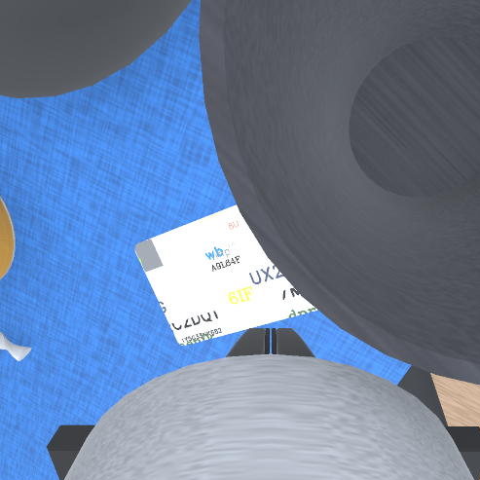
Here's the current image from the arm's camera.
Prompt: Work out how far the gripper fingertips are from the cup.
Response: 3.0 in

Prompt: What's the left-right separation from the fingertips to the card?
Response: Left: 1.0 in

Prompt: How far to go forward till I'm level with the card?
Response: 1.9 in

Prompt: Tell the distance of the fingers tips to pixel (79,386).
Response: 5.6 in

